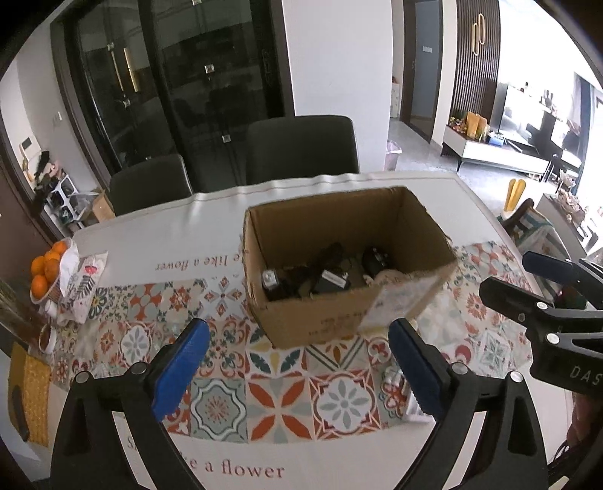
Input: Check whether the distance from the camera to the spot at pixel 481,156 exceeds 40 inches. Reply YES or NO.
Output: YES
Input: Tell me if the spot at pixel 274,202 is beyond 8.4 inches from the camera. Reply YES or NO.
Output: YES
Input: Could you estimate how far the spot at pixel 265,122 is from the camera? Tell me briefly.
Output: Roughly 26.6 inches.
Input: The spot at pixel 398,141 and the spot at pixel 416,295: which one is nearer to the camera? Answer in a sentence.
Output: I'd say the spot at pixel 416,295.
